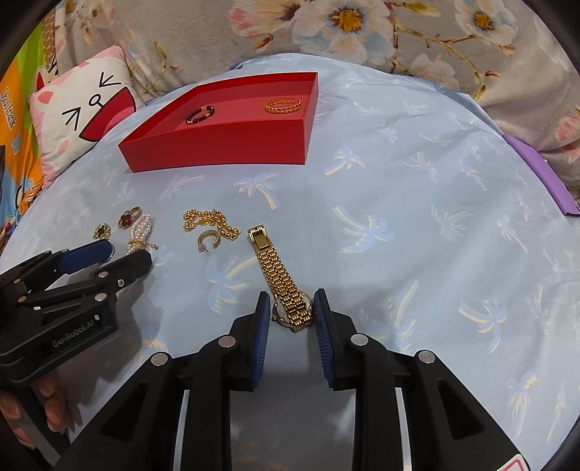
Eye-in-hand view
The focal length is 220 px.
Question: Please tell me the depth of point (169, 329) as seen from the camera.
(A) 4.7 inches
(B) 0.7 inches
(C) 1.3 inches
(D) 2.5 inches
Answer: A

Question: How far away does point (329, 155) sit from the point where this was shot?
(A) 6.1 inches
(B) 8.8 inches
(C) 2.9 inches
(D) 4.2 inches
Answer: B

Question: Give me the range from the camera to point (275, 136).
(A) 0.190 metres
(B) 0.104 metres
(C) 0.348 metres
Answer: A

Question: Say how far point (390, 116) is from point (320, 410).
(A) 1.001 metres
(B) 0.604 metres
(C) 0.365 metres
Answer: C

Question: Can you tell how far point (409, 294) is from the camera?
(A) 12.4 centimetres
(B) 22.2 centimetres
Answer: A

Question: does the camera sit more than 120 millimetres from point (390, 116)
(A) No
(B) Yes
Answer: B

